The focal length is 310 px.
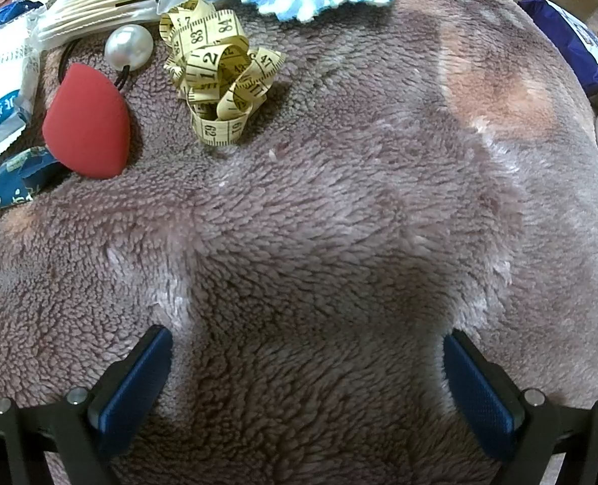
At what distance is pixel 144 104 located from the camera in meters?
0.12

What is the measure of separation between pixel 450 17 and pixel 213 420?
0.646 ft

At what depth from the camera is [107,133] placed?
0.332 ft

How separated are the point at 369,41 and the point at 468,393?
0.14 meters

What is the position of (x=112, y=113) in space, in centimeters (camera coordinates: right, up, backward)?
(-7.5, 5.2, -10.1)

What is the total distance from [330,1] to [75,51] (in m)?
0.14

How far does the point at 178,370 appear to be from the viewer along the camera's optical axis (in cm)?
10.0

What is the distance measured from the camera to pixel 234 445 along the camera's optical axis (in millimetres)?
93

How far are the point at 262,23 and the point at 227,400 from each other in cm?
15.2

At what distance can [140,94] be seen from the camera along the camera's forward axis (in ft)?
0.38

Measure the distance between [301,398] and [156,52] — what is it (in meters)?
0.16

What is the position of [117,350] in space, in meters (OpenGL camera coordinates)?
(-0.067, -0.040, -0.095)

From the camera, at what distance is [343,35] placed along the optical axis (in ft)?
0.35

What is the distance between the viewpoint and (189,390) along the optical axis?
3.84 inches

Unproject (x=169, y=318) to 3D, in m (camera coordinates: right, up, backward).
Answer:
(-0.046, -0.027, -0.101)

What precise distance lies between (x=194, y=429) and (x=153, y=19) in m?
0.18

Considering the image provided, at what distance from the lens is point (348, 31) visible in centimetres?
10.8

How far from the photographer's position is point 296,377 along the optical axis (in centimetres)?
10.0
